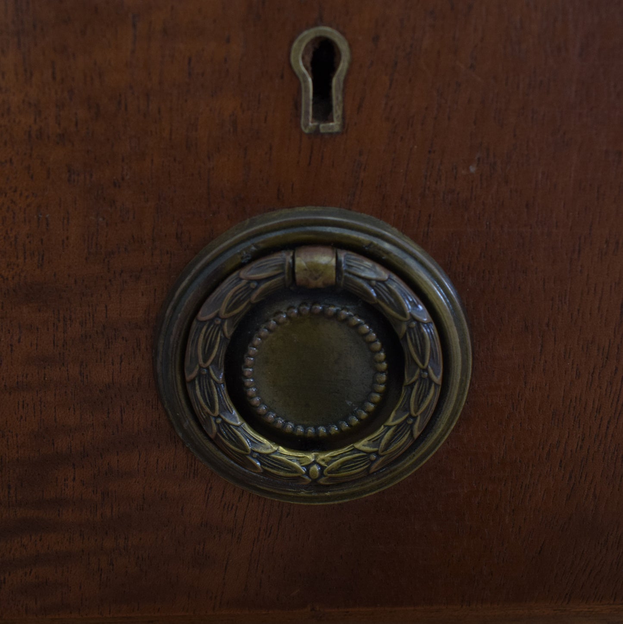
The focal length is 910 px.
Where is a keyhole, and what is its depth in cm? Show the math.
Position in the image: (321, 77)
Opposite edges: (320, 26), (322, 132)
Apparent size = sqrt((322 - 320)^2 + (132 - 26)^2) = 106 px
Real size ≈ 2.0 cm
Depth = focal length * real size / apparent size = 910 * 2.0 / 106 = 17.2 cm
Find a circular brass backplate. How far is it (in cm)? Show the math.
Position in the image: (314, 354)
Opposite edges: (157, 354), (469, 357)
Apparent size = sqrt((469 - 157)^2 + (357 - 354)^2) = 312 px
Real size ≈ 6.0 cm
Depth = focal length * real size / apparent size = 910 * 6.0 / 312 = 17.5 cm
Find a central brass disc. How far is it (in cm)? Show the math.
Position in the image: (315, 371)
Opposite edges: (244, 379), (386, 362)
Apparent size = sqrt((386 - 244)^2 + (379 - 362)^2) = 143 px
Real size ≈ 2.7 cm
Depth = focal length * real size / apparent size = 910 * 2.7 / 143 = 17.2 cm
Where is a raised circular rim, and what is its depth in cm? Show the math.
Position in the image: (291, 236)
Opposite edges: (156, 334), (468, 334)
Apparent size = 468 - 156 = 312 px
Real size ≈ 5.9 cm
Depth = focal length * real size / apparent size = 910 * 5.9 / 312 = 17.2 cm
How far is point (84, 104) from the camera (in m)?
0.168
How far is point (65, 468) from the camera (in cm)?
18.3
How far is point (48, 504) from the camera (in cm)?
18.4
